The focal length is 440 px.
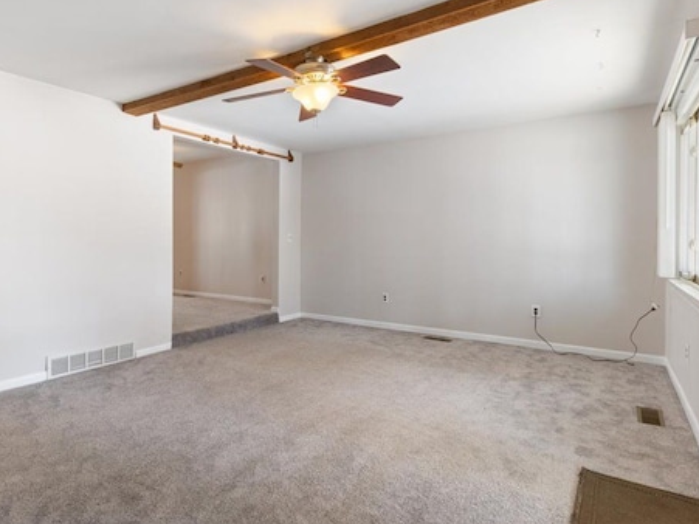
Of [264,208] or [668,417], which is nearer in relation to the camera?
[668,417]

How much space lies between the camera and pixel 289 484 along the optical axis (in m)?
2.09

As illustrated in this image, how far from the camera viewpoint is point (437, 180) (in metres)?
5.40

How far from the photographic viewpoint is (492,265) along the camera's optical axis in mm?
5160

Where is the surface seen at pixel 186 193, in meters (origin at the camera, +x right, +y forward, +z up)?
(-3.03, 7.66, 1.28)

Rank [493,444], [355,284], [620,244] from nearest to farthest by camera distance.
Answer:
[493,444], [620,244], [355,284]

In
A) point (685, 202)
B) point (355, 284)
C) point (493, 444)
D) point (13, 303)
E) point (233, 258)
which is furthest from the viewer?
point (233, 258)

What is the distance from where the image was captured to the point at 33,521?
66.3 inches

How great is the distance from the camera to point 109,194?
380 centimetres

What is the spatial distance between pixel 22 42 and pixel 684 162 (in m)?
4.98

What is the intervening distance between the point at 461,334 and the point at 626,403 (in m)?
2.07

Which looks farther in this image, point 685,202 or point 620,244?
point 620,244

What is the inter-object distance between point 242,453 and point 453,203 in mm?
3878

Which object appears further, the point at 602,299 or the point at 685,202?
the point at 602,299

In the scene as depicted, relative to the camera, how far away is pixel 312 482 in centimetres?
212

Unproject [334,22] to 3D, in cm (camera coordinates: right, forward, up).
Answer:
(-10, 247, 139)

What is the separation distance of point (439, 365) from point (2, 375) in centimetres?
367

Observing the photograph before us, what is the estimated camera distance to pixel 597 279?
15.4ft

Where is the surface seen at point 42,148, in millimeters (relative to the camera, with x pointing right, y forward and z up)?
(-2540, 3263, 941)

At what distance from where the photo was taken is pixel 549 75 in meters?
3.48

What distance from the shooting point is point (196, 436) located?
2516 mm

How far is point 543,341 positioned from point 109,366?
437 cm

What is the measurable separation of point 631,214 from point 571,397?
2.09 m
